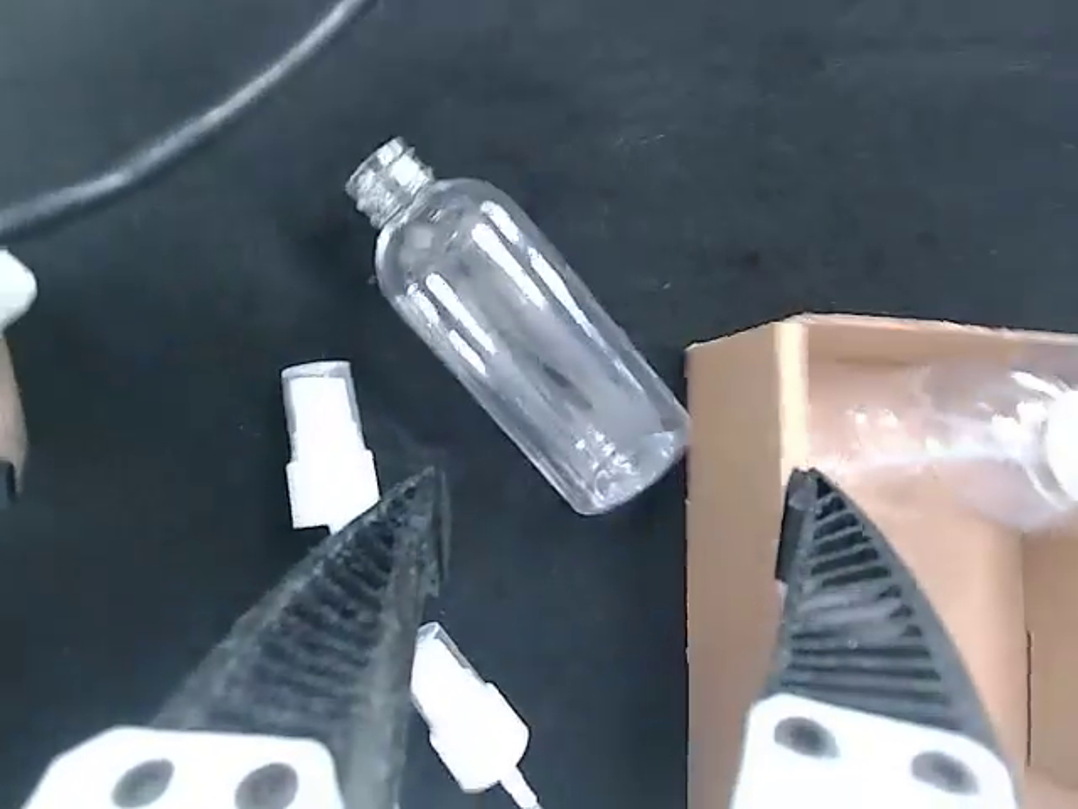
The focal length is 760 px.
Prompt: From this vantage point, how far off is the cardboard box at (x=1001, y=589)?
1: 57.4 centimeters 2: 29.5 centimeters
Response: 2

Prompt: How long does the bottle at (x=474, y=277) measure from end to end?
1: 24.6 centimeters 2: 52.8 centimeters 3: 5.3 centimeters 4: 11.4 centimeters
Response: 4

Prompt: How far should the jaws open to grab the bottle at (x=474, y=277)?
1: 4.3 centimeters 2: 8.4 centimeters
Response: 1

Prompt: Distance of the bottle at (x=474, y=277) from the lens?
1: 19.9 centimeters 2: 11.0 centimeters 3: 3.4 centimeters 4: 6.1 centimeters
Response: 1

